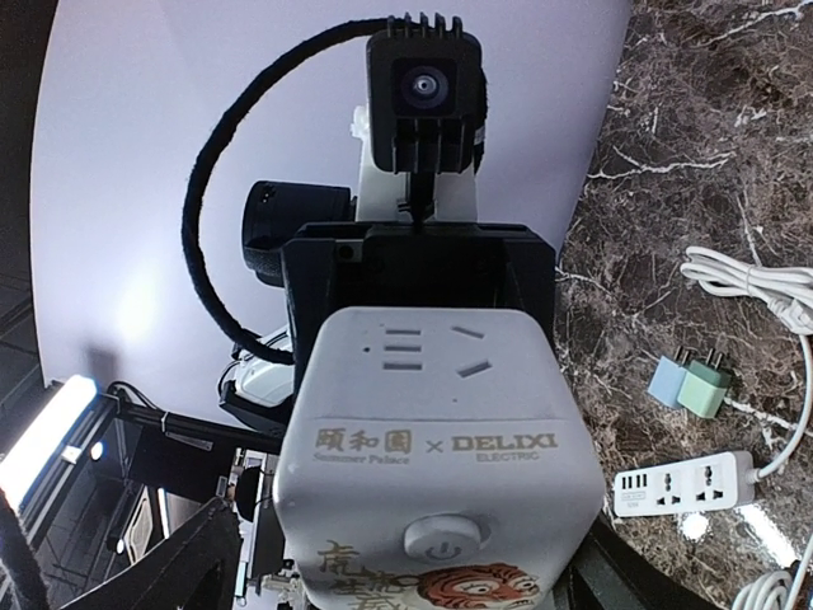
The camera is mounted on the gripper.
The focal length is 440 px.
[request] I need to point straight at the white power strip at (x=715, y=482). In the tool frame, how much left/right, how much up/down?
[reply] right by 27.0cm, down by 16.7cm
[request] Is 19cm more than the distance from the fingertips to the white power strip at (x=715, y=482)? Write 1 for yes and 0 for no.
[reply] 0
